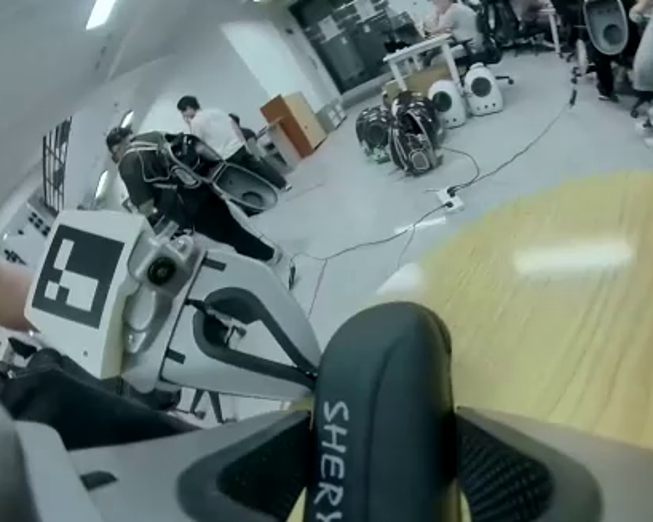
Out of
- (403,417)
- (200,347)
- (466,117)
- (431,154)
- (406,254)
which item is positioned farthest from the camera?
(466,117)

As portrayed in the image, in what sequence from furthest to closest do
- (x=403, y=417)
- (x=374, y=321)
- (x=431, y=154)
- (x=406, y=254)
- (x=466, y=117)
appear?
(x=466, y=117) > (x=431, y=154) > (x=406, y=254) > (x=374, y=321) > (x=403, y=417)

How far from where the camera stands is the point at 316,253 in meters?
1.733

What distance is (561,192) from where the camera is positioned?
141mm

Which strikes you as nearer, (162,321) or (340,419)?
(340,419)

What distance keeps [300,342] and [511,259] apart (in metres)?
0.154

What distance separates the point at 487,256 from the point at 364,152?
2605 mm

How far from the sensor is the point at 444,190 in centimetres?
132.8

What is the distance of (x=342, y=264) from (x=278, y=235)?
1.031 m

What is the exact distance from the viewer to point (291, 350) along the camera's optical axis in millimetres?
149

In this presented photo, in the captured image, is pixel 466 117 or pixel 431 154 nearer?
pixel 431 154

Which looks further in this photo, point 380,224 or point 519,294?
point 380,224

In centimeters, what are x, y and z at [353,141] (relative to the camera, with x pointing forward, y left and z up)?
(294.7, -29.7, 152.2)

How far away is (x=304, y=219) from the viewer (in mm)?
2216

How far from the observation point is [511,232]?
14.9 centimetres

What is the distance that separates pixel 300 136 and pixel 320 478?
12.904 ft

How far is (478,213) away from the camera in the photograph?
1086 millimetres

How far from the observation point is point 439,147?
150.1cm

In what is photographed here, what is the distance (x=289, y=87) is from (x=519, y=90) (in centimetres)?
324.3

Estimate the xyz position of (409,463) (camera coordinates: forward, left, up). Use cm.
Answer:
(6.0, -2.5, -6.7)

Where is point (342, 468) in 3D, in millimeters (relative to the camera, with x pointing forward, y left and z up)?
(66, -2, -71)

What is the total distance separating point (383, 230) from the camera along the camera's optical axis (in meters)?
1.452

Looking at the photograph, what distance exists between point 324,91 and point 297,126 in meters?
1.791
